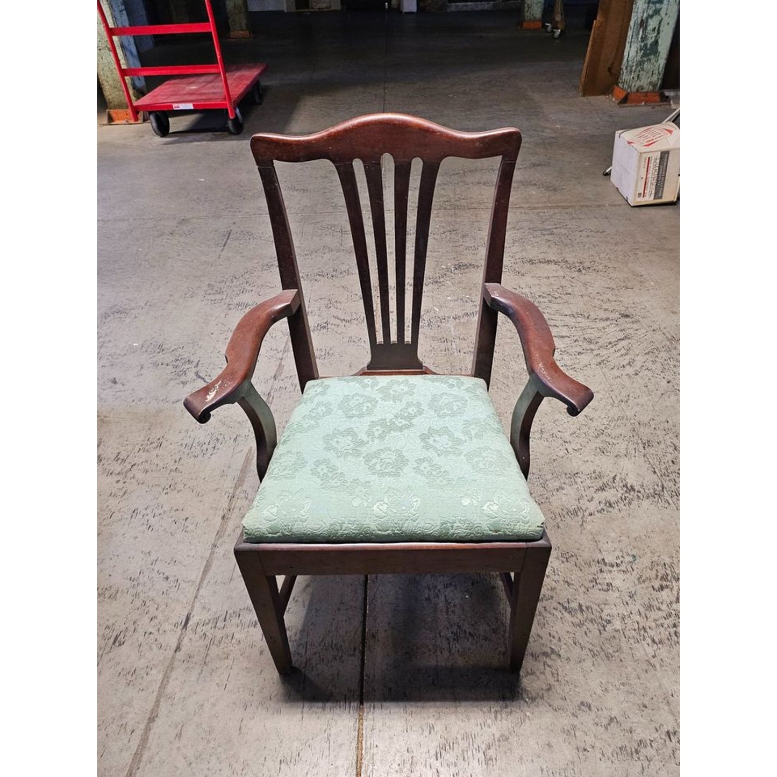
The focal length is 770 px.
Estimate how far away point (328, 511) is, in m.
1.264
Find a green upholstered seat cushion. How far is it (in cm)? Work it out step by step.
Pixel: (392, 466)
Opposite edges: (266, 473), (516, 464)
Size in the image = √((516 − 266)² + (473 − 464)²) = 250 px
True size ≈ 43.1 cm
Depth = focal length × true size / size in the image = 770 × 43.1 / 250 = 132.7 cm
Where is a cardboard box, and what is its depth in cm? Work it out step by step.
Pixel: (647, 164)
Opposite edges: (642, 204), (653, 124)
Size in the image = √((653 − 642)² + (204 − 124)²) = 81 px
True size ≈ 33.1 cm
Depth = focal length × true size / size in the image = 770 × 33.1 / 81 = 314.7 cm
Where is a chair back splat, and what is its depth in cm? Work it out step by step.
Pixel: (403, 153)
Opposite edges: (382, 113), (398, 370)
Size in the image = √((398 − 382)² + (370 − 113)²) = 257 px
True size ≈ 48.0 cm
Depth = focal length × true size / size in the image = 770 × 48.0 / 257 = 143.8 cm
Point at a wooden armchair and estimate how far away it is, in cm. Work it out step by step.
Pixel: (394, 413)
Opposite edges: (386, 113), (394, 572)
Size in the image = √((394 − 386)² + (572 − 113)²) = 459 px
True size ≈ 81.7 cm
Depth = focal length × true size / size in the image = 770 × 81.7 / 459 = 137.1 cm
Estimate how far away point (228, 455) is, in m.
2.018
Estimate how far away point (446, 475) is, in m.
1.311
